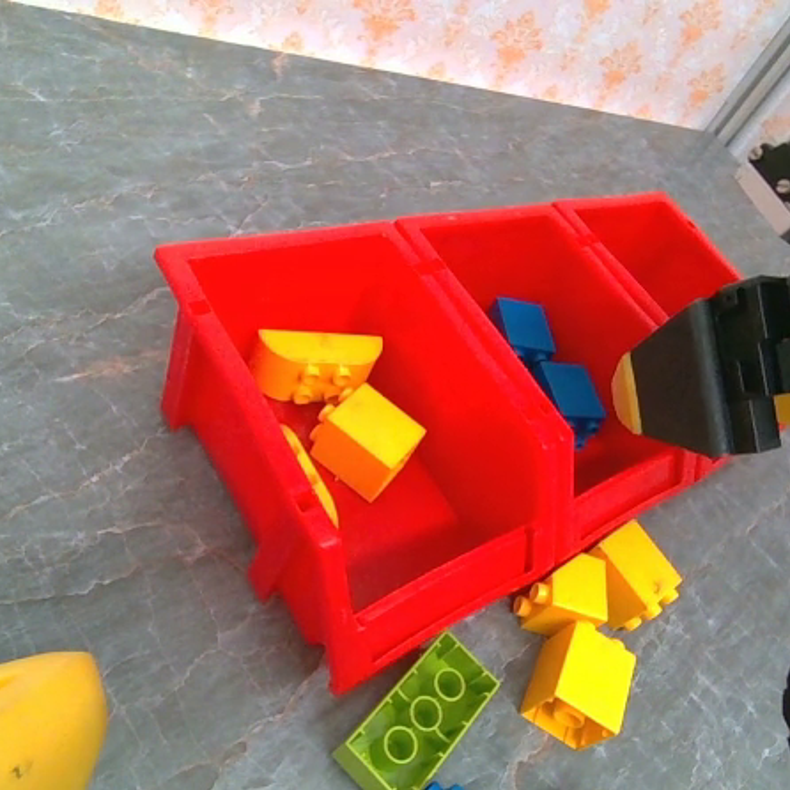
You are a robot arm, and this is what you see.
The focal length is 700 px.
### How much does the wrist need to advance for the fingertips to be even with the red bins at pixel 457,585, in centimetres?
around 16.1 centimetres

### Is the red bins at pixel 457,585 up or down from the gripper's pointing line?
down

